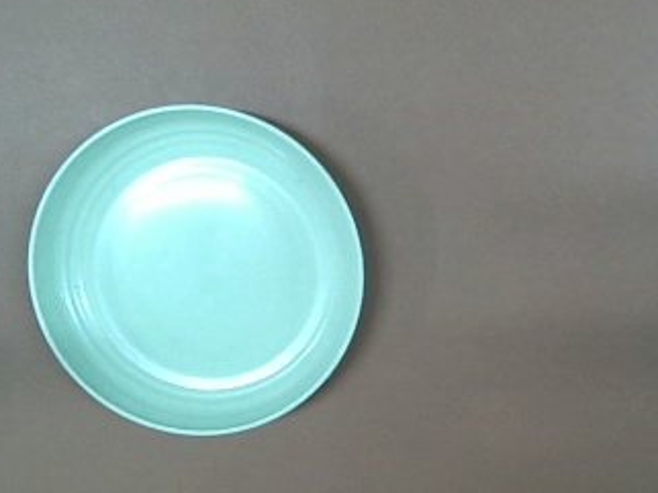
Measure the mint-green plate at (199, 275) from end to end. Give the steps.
Physical size ≈ 19.9 cm
Edges: (29, 271), (362, 271)
Apparent size = 362 − 29 = 333 px
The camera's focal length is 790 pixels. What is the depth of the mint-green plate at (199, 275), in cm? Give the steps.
Distance from the camera = focal length × physical size / apparent size = 790 × 19.9 / 333 = 47.2 cm
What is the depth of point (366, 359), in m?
0.51
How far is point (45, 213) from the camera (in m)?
0.47
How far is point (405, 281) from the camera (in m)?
0.50
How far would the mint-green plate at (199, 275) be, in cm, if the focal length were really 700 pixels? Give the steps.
Distance from the camera = focal length × physical size / apparent size = 700 × 19.9 / 333 = 41.8 cm
